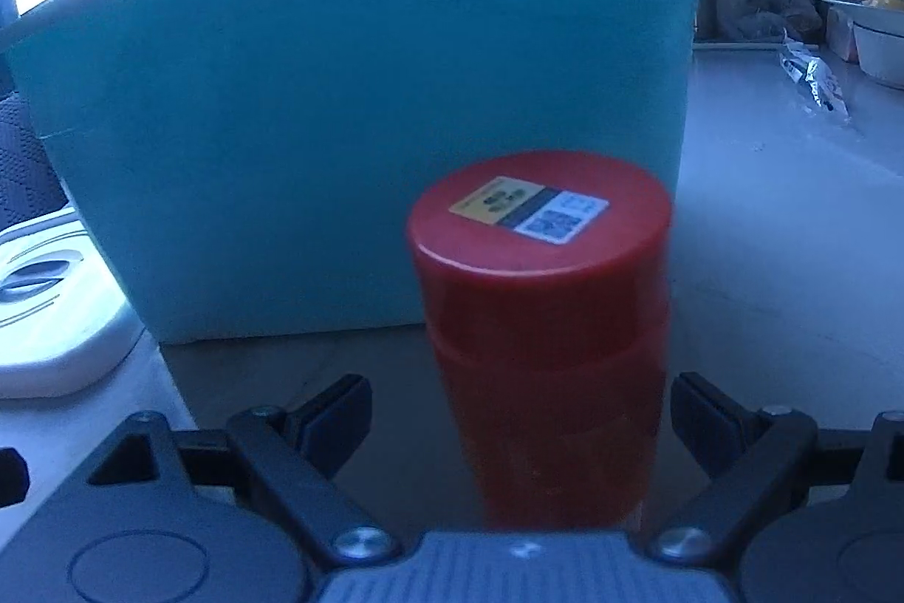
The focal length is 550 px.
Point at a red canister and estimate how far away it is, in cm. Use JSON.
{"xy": [542, 346], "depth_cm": 8.2}
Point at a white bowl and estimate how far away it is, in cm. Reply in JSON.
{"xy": [900, 51], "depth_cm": 43.5}
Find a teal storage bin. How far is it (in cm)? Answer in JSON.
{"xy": [368, 110], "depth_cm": 16.2}
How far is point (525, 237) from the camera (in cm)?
8.3
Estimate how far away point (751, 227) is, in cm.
27.0
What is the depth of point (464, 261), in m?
0.08
